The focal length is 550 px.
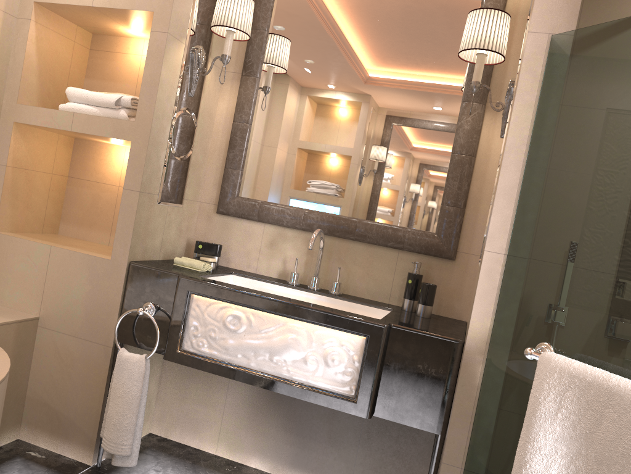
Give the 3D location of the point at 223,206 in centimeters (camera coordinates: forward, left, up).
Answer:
(259, 44, 14)

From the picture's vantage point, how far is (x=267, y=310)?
198cm

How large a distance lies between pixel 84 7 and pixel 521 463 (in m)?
2.32

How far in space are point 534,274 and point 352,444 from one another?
6.65 ft

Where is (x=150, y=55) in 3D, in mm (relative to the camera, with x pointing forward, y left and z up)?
(2186, 659, 723)

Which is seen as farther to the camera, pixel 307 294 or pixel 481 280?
pixel 307 294

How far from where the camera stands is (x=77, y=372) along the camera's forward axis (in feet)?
7.41

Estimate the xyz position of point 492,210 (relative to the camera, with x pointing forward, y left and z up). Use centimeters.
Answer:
(157, -51, 8)

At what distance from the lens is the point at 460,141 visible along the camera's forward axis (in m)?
2.29

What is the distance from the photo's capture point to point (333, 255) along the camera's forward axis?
8.11ft

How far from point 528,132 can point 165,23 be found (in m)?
1.46

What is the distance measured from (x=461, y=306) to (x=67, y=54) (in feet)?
7.05

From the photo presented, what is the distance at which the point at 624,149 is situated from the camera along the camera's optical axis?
3806mm

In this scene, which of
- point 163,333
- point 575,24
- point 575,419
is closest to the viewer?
point 575,419

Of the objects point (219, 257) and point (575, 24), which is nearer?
point (575, 24)

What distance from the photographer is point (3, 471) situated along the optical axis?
2.07 metres

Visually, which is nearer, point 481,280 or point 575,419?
point 575,419

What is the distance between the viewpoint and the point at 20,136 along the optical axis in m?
2.42

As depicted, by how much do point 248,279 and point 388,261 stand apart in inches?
24.7

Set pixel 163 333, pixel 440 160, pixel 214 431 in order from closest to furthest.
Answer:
pixel 163 333 → pixel 440 160 → pixel 214 431

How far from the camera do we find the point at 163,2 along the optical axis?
217 centimetres

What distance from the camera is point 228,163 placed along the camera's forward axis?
2.58 metres

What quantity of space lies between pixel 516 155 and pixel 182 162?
1463 millimetres
